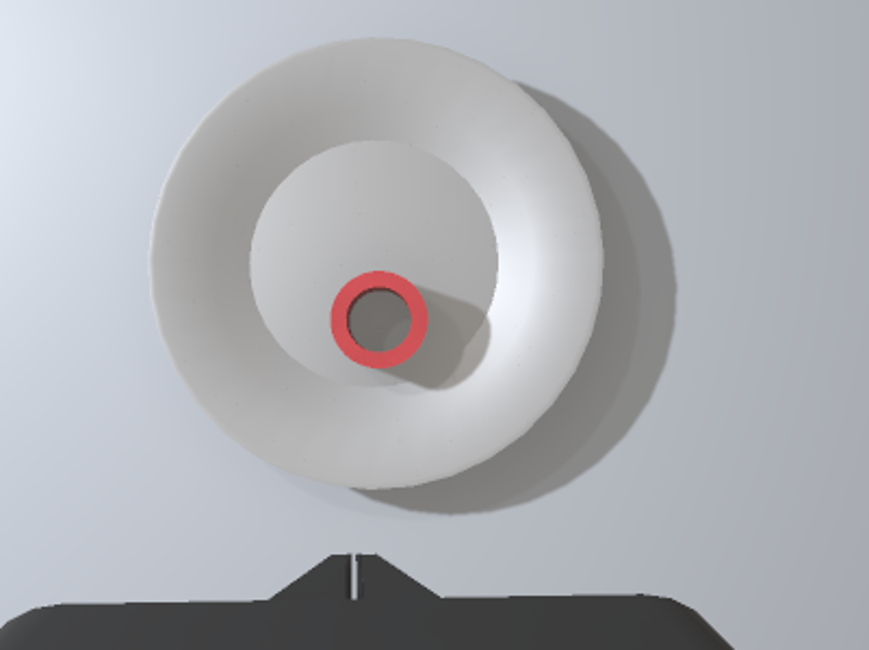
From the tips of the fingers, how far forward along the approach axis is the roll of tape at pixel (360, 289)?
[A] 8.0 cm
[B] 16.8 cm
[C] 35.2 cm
B
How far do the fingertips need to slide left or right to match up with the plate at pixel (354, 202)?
Right: 0.1 cm.
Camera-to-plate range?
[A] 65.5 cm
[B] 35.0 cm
B
